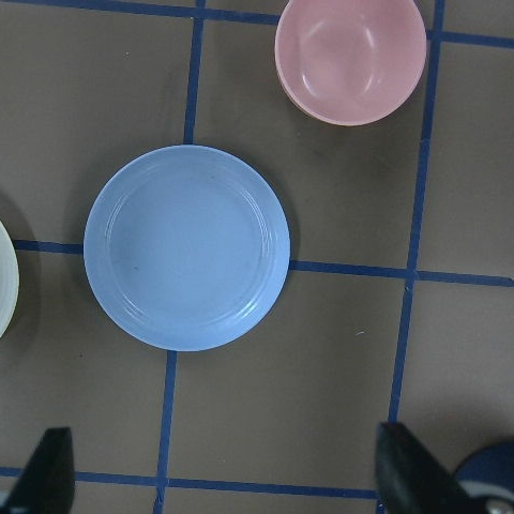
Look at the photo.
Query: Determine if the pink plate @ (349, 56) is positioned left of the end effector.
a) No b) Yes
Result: a
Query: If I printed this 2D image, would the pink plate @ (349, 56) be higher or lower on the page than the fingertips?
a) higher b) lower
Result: a
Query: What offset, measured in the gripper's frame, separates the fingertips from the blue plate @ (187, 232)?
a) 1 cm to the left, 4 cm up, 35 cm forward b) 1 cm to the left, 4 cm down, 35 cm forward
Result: a
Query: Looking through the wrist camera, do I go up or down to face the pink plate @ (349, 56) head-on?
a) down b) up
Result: b
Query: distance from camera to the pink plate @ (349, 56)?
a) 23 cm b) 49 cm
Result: b
